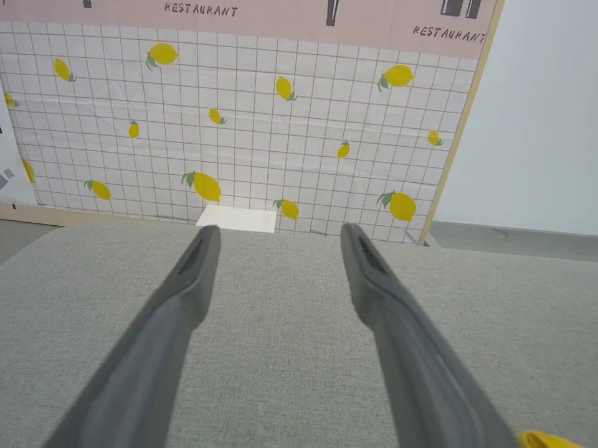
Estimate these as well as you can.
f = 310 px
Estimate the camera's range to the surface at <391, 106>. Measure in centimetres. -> The surface at <391, 106> sits about 81.2 cm away.
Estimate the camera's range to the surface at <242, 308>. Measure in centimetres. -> The surface at <242, 308> sits about 28.3 cm away.
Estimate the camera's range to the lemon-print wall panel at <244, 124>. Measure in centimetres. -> The lemon-print wall panel at <244, 124> sits about 81.7 cm away.
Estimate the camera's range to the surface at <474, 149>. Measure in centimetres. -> The surface at <474, 149> sits about 105.1 cm away.
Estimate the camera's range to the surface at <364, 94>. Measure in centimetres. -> The surface at <364, 94> sits about 79.5 cm away.
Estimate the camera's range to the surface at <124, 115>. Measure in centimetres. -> The surface at <124, 115> sits about 79.2 cm away.
